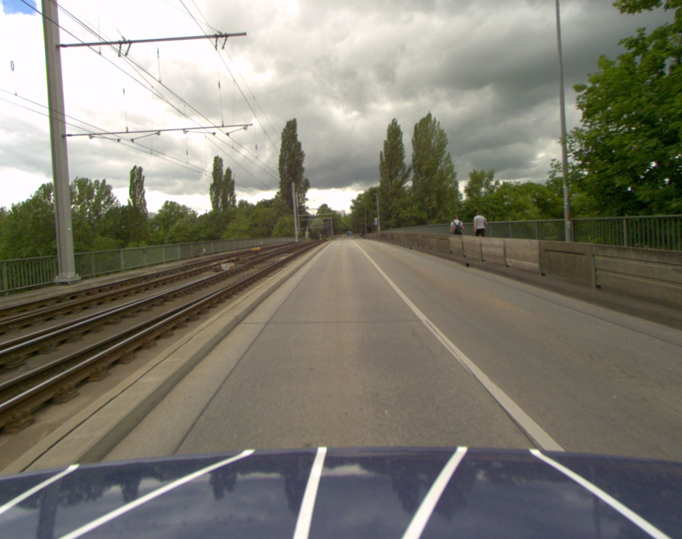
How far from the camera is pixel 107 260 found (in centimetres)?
1640

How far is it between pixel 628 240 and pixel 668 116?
3.02 metres

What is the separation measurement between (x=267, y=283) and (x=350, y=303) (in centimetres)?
532

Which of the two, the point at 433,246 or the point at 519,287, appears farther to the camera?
the point at 433,246

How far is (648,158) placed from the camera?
962 centimetres

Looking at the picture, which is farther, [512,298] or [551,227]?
[551,227]

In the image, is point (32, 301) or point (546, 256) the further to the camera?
point (32, 301)

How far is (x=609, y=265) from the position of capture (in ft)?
23.9

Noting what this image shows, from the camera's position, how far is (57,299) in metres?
10.7

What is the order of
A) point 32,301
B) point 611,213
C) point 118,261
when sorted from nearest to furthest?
1. point 32,301
2. point 611,213
3. point 118,261

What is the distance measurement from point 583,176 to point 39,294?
54.5 ft

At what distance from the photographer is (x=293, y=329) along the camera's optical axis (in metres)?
7.18

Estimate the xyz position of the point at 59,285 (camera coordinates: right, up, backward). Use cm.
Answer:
(-922, -51, -1318)

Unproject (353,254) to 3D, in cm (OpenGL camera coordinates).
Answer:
(60, 83, -2214)

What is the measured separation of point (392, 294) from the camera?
31.4ft

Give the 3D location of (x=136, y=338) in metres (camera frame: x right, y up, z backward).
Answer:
(-3.14, -1.03, -6.26)

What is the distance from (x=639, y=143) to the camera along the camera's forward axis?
33.7ft

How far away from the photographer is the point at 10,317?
358 inches

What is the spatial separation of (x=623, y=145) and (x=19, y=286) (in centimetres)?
1706

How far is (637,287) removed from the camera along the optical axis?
22.1 ft

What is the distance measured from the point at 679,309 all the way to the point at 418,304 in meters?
3.95

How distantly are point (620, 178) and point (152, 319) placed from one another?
451 inches

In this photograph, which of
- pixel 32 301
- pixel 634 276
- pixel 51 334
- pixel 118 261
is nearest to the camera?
pixel 634 276
